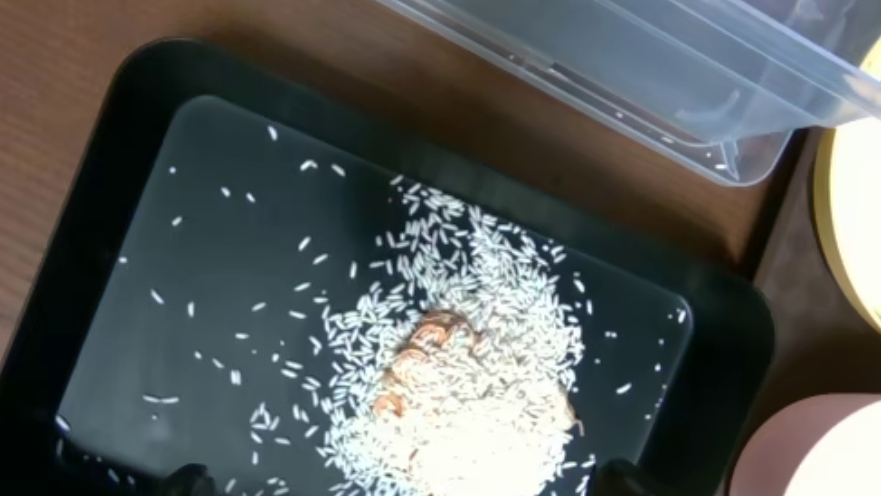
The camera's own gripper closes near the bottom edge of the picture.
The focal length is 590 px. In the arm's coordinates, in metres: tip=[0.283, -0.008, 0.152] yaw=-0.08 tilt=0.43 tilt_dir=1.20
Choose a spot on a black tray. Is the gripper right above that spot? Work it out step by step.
Black tray: at (51, 486)
Where the gripper would land: (346, 348)
Offset right in the image ≈ -0.120 m
Offset up in the image ≈ -0.056 m
Image right, in the arm's axes = (cos(yaw), sin(yaw)) = (cos(-0.08), sin(-0.08)) = (0.997, -0.080)
Image up, in the arm's axes = (-sin(yaw), cos(yaw)) = (0.080, 0.997)
Move = offset right × image right + offset up × image up = -0.120 × (0.997, -0.080) + (-0.056) × (0.080, 0.997) = (-0.124, -0.046) m
New position = tip + move = (0.283, -0.008) + (-0.124, -0.046) = (0.159, -0.054) m
Length of the move = √((-0.124)² + (-0.046)²) = 0.132 m
Lined up (within 0.02 m)? 0.132 ≥ 0.02, so no
